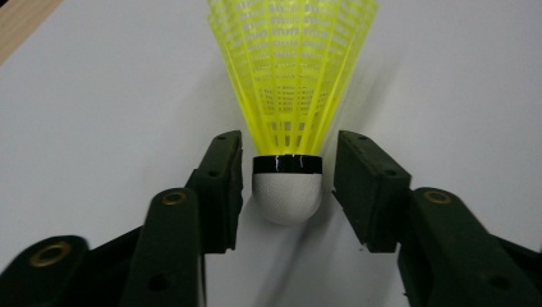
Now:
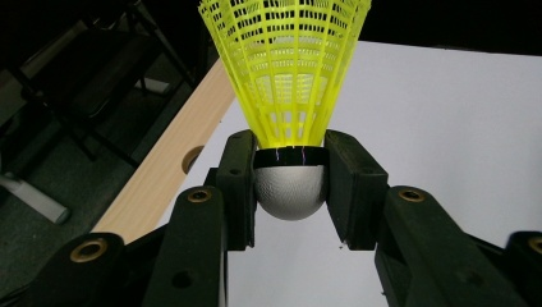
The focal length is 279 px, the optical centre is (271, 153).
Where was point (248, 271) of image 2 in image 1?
[148, 140]
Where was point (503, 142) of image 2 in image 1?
out of view
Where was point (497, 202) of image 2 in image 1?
out of view
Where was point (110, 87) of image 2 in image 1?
out of view
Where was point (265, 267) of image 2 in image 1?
[180, 134]
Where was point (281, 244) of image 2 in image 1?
[219, 96]
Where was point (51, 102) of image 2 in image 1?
out of view
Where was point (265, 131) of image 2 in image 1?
moved
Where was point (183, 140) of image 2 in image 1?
out of view
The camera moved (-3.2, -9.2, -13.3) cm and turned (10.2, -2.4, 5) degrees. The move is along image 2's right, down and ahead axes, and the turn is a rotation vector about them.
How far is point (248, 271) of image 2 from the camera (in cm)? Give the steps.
In image 1: (148, 140)
Lens distortion: small
With the camera's turn undone = (148, 140) rotated by (-10.2, 2.4, -5) degrees = (162, 200)
Disparity in x = 162 - 248 = -86 px
Pixels from centre = 162 - 271 = -109 px
Depth = (focal length × move right - pixels from centre × move ahead) / disparity = (279 × (-3.2) - (-109) × (-13.3)) / (-86) = (-892.8 - 1449.7) / (-86) = -2342.5 / (-86) = 27.2 cm
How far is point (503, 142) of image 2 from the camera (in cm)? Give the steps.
In image 1: out of view, so can't triangulate
Estimated depth ≈ 28.5 cm
